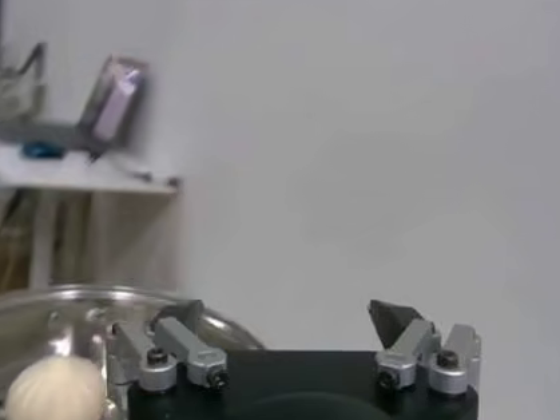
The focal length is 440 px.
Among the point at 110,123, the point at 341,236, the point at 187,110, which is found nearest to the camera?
the point at 341,236

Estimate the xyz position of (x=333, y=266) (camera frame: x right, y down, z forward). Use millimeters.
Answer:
(71, 76, 599)

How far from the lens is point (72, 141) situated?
1.142 meters

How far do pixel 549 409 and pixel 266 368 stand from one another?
338mm

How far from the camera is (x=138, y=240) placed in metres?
1.164

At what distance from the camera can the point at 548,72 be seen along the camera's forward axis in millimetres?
395

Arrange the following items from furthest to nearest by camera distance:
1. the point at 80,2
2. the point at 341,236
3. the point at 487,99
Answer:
the point at 80,2
the point at 341,236
the point at 487,99

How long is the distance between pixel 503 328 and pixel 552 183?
0.450 feet

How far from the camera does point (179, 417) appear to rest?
13.1 cm

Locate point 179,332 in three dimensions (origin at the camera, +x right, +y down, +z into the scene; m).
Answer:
(-0.039, 0.048, 0.171)

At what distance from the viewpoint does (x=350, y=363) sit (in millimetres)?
164

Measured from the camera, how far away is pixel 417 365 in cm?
16.7

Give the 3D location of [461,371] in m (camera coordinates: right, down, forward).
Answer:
(0.061, 0.054, 0.149)

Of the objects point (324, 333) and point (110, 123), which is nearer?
point (324, 333)

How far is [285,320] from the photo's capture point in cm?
68.1

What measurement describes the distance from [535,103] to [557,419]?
0.885ft

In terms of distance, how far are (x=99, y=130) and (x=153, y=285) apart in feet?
1.565

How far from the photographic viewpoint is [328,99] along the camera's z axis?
618 mm

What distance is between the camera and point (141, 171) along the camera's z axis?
3.258ft

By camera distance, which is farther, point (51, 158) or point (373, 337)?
point (51, 158)

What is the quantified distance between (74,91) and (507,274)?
1.623m

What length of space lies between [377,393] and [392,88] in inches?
17.55

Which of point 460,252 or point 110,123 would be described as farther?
point 110,123
